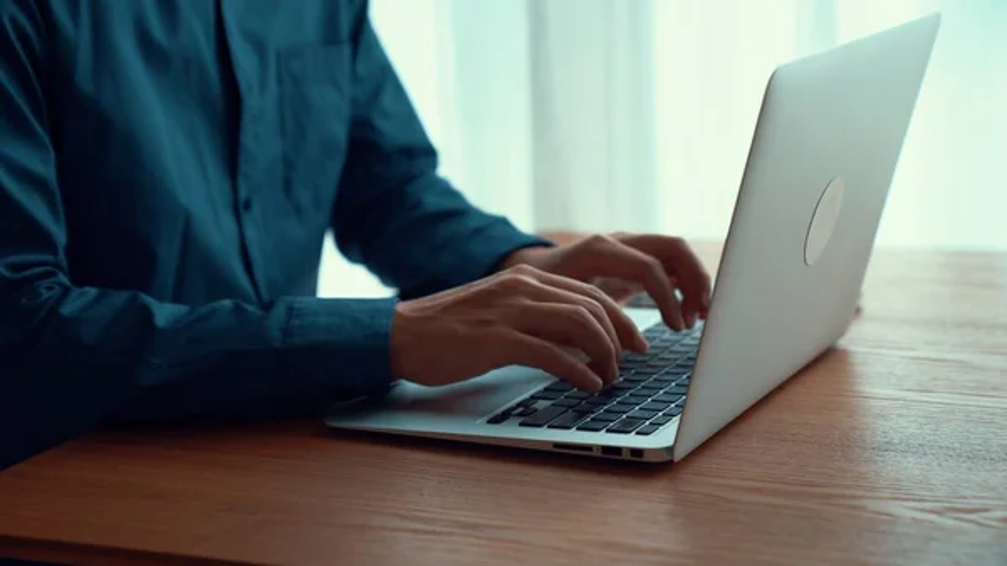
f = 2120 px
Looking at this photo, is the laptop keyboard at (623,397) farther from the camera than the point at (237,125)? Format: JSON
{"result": false}

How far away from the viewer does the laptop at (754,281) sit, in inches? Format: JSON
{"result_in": 53.6}

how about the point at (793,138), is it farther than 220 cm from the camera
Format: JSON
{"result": false}

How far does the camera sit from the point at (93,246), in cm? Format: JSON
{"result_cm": 160.4}

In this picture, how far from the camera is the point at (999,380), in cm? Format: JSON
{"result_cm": 151.0}

